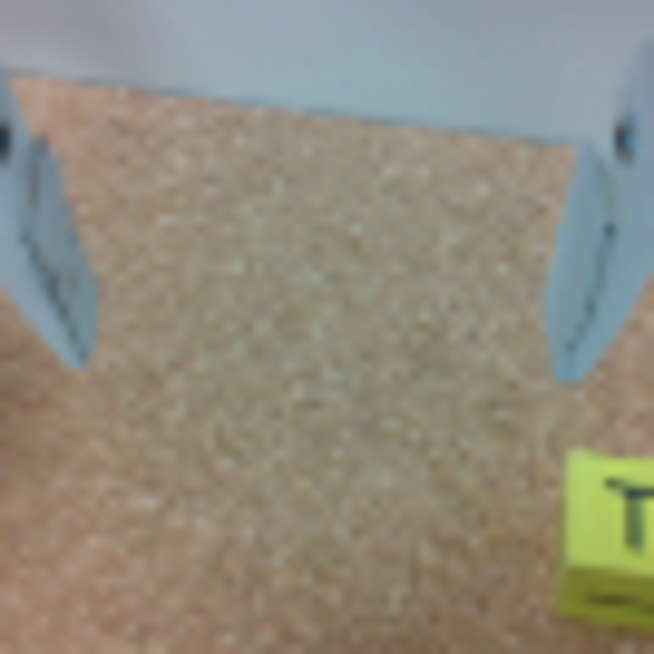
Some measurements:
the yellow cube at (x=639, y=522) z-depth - 27.9 centimetres
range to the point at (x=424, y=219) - 39.5 centimetres
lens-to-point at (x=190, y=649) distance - 29.7 centimetres
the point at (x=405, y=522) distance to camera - 31.8 centimetres
